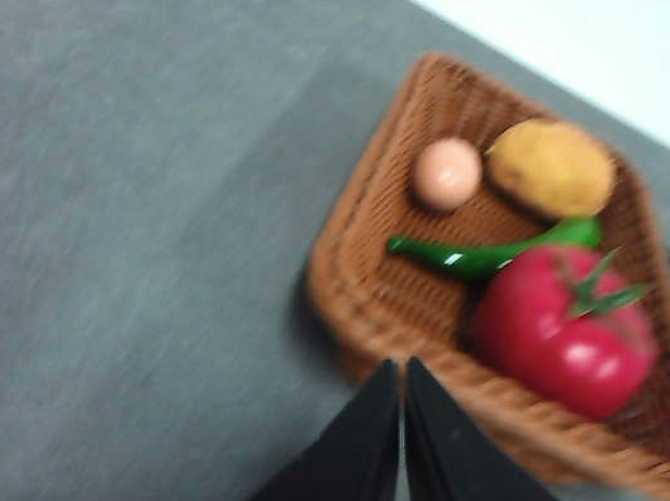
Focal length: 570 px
If I flick the tomato @ (560, 324) sideways toward whichever left-or-right border of the image is farthest, does it go left or right?
[a] right
[b] left
b

Of the gripper's right or left sides in the wrist camera view, which one has the tomato @ (560, 324)?
[a] right
[b] left
a

